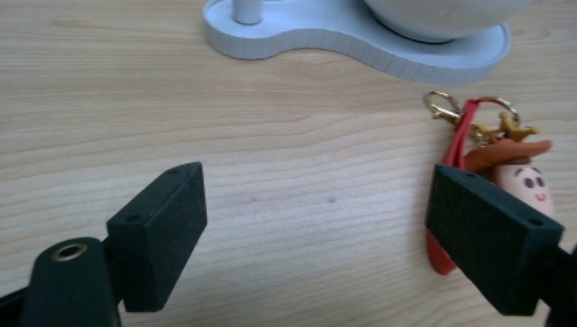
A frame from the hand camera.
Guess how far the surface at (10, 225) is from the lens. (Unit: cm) The depth is 11.9 cm.
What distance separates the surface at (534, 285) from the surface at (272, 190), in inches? 4.1 in or so.
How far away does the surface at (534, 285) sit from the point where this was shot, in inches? Maybe 2.5 in.
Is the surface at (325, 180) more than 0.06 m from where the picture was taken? Yes
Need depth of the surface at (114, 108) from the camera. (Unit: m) I'd estimate 0.159 m.
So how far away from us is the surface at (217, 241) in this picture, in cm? About 12.8 cm.
